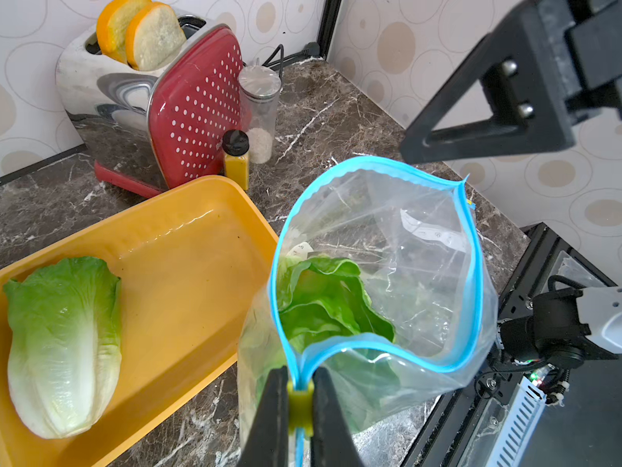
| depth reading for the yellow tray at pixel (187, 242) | 42.8 cm |
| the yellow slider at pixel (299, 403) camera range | 8.0 cm |
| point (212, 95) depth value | 39.3 cm |
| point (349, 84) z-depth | 72.1 cm |
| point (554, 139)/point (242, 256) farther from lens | Point (242, 256) |
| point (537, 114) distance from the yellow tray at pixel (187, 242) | 44.0 cm |
